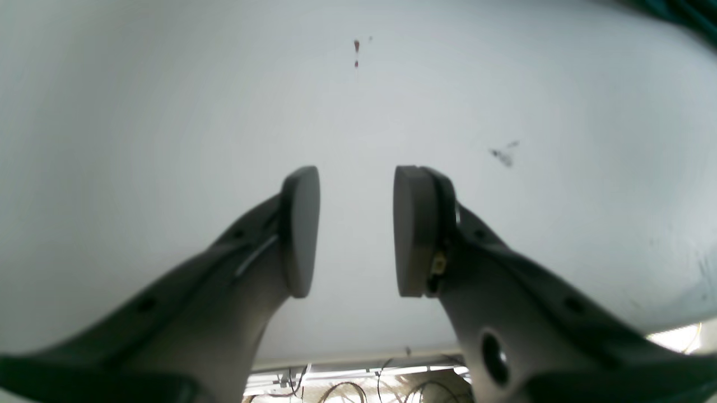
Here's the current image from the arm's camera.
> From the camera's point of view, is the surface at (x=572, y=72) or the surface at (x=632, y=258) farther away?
the surface at (x=572, y=72)
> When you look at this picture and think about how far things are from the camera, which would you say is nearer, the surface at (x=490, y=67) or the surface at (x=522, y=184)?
the surface at (x=522, y=184)
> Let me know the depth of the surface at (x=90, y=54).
24.6 cm
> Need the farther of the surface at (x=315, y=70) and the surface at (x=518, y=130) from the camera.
the surface at (x=315, y=70)
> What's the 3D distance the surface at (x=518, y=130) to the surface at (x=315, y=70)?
14.1 cm
